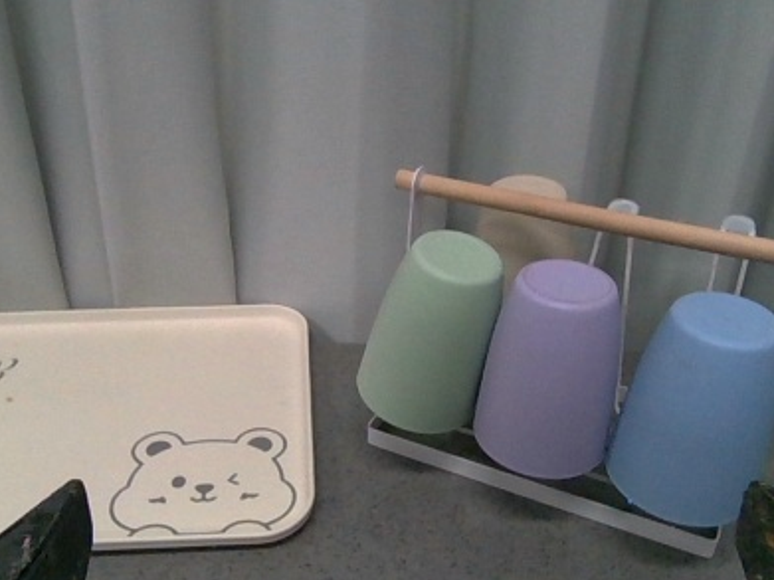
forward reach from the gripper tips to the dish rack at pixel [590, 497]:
28.5 centimeters.
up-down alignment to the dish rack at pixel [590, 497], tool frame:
Down by 26.0 centimeters.
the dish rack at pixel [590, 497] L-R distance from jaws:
Right by 14.7 centimeters.
